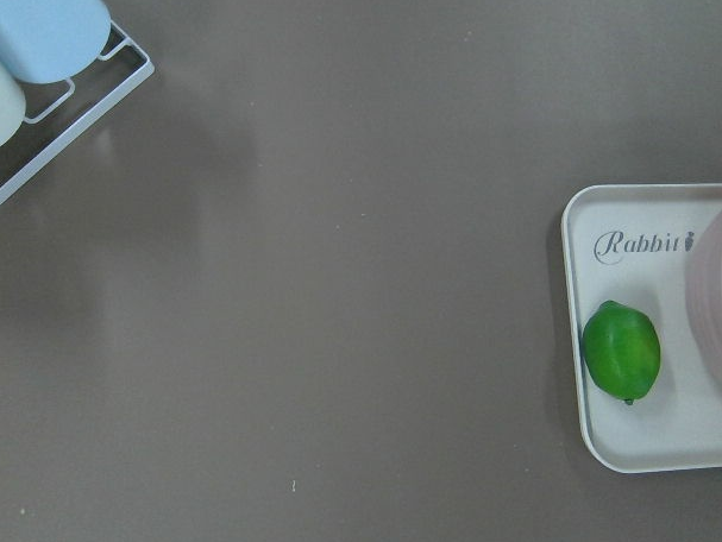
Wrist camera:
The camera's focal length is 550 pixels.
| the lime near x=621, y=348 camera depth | 38.6 cm. |
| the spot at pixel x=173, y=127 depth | 43.6 cm. |
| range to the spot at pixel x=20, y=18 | 31.8 cm. |
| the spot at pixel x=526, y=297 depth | 43.5 cm. |
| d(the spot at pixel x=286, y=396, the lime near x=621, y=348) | 24.1 cm. |
